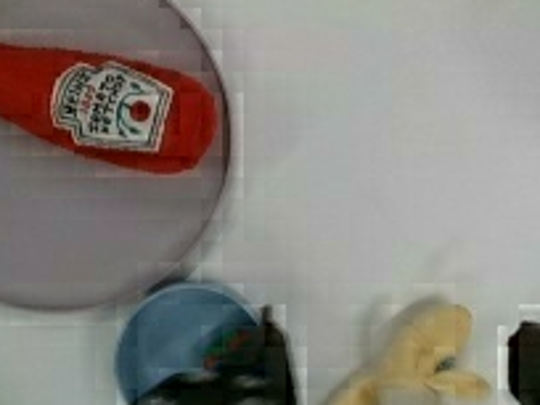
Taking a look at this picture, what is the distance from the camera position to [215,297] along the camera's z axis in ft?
1.85

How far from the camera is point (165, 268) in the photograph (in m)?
0.58

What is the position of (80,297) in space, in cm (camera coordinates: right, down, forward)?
(-13.7, 6.9, 58.5)

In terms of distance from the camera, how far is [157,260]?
589 mm

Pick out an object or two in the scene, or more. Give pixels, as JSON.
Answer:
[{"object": "banana", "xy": [411, 361]}]

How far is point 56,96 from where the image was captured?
21.39 inches

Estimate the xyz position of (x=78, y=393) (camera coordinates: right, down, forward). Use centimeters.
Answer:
(-13.8, 13.7, 58.2)

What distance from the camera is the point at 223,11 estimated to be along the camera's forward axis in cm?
60.7

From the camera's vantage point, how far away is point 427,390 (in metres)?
0.60

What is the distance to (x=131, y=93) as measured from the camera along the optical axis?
1.765 feet

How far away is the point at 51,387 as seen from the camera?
0.58m
